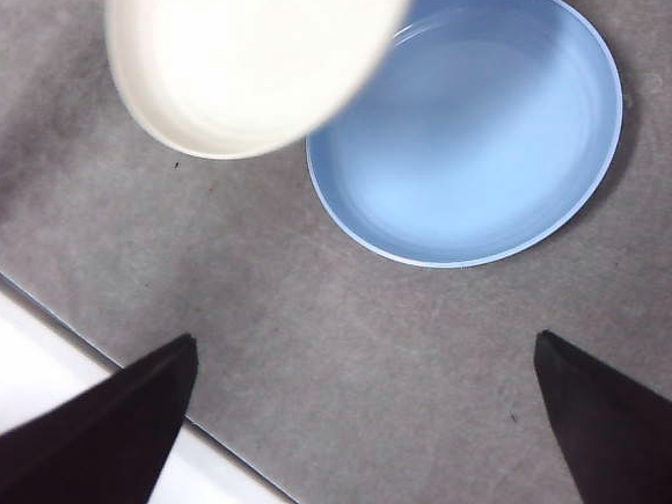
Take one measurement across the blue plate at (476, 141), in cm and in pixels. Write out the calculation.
Actual span ≈ 19.3 cm
Edges: (382, 254), (570, 7)
Apparent span = √((570 - 382)² + (254 - 7)²) = 310 px
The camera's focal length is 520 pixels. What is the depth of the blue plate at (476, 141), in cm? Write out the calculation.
Depth = focal length · actual span / apparent span = 520 · 19.3 / 310 = 32.4 cm
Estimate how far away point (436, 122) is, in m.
0.358
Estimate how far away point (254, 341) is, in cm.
36.1
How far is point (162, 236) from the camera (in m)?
0.410
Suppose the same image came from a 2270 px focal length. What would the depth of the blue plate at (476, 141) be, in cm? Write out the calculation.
Depth = focal length · actual span / apparent span = 2270 · 19.3 / 310 = 141.3 cm
